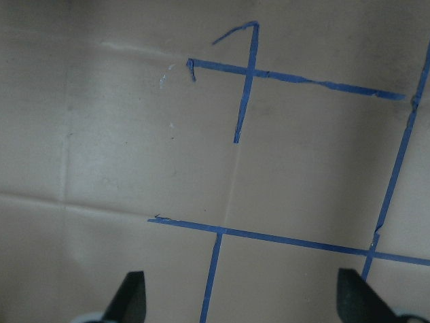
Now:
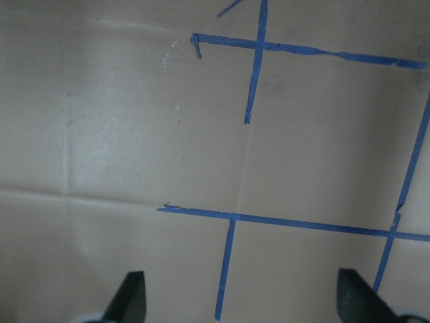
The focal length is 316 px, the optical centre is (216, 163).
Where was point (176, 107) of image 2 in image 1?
[171, 125]
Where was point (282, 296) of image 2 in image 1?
[265, 309]
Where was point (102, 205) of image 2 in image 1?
[95, 213]
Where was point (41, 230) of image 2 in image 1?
[36, 235]
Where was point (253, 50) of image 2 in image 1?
[244, 76]
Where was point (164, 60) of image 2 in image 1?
[160, 81]
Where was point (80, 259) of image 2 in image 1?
[72, 265]
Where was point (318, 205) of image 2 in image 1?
[301, 223]
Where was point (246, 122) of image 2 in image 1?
[235, 141]
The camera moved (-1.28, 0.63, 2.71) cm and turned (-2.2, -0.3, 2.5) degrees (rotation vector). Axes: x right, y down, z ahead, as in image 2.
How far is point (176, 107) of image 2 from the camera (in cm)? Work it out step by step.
Match in image 1: (171, 125)
Lens distortion: small
Without the rotation = (171, 125) rotated by (2.2, 0.3, -2.5) degrees = (171, 115)
Disparity in y = 115 - 107 = 8 px, too small to triangulate
Depth by eye ≈ 43.1 cm
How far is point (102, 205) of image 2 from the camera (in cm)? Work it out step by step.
Match in image 1: (95, 213)
Lens distortion: small
Without the rotation = (95, 213) rotated by (2.2, 0.3, -2.5) degrees = (100, 206)
Disparity in x = 100 - 102 = -2 px, too small to triangulate
Depth by eye ≈ 47.0 cm
